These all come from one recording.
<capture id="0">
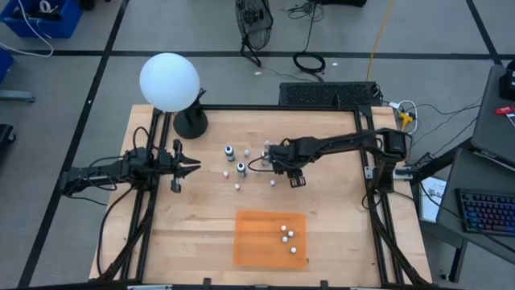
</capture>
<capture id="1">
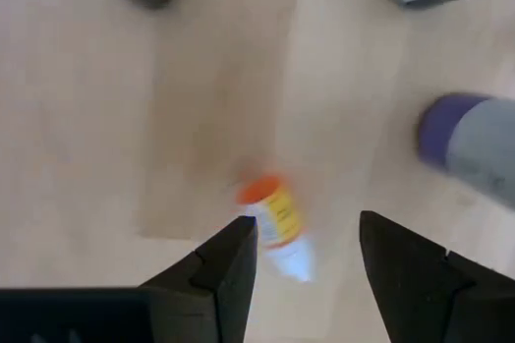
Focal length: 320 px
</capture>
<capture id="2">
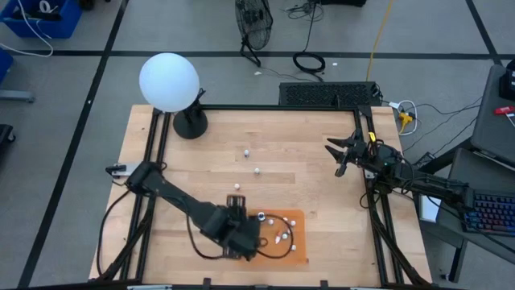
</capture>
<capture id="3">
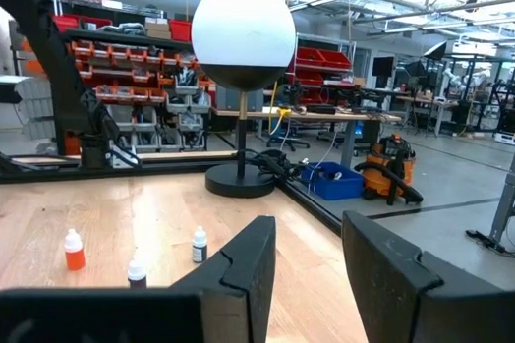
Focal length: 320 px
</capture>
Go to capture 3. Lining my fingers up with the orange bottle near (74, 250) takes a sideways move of 10 inches to the left.
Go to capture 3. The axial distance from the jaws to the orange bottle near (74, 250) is 9 inches.
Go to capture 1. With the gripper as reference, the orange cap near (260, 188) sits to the left.
